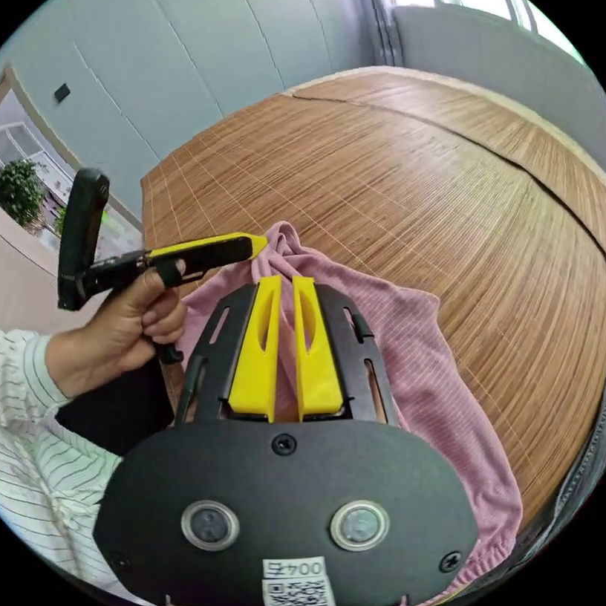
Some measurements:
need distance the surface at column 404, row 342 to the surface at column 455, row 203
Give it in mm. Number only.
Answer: 264
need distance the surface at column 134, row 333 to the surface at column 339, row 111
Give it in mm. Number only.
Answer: 764
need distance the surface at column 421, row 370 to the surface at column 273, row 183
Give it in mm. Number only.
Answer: 411
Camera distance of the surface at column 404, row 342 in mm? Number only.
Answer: 185
